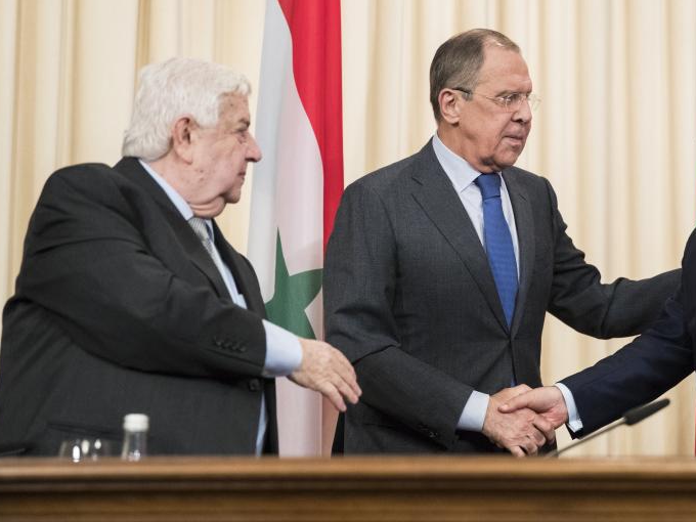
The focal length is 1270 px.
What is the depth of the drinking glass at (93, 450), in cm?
222.5
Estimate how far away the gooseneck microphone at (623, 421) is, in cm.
260.4
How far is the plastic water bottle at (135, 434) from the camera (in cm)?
223.6
